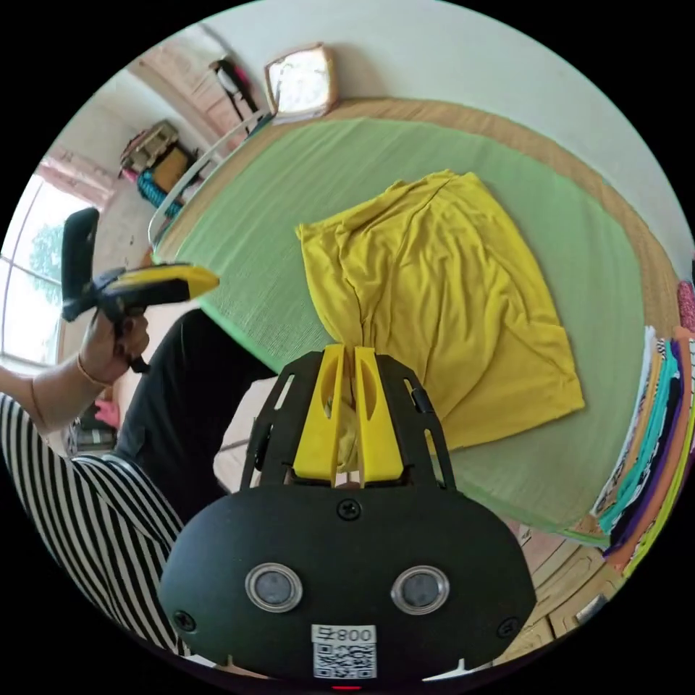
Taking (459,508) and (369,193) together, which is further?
(369,193)

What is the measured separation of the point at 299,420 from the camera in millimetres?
74

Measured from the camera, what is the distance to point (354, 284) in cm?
20.4

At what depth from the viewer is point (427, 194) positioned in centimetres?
23.1

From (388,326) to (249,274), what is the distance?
9.14 inches

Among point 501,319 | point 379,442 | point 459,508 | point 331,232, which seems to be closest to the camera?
point 459,508

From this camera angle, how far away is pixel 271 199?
32.0 centimetres

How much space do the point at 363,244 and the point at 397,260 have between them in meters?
0.05

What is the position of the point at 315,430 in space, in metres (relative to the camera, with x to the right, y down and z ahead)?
(-0.013, 0.028, 0.071)

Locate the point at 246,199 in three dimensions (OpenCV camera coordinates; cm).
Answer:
(-23.5, -34.9, 34.9)

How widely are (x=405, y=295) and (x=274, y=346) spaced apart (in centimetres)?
16.7

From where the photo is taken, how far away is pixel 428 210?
224 millimetres

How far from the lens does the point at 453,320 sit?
195 millimetres

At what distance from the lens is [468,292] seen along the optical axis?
0.20 meters

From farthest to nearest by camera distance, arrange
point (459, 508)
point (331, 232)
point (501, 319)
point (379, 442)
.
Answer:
point (331, 232) → point (501, 319) → point (379, 442) → point (459, 508)

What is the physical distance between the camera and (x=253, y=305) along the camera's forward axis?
26.8 centimetres

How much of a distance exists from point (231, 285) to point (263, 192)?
241 millimetres

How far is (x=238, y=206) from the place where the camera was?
1.149 feet

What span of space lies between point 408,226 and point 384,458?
0.848 feet

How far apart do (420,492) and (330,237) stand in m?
0.26

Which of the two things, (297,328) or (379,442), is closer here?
(379,442)

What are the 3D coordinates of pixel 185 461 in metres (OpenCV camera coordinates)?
(-0.219, 0.144, 0.194)
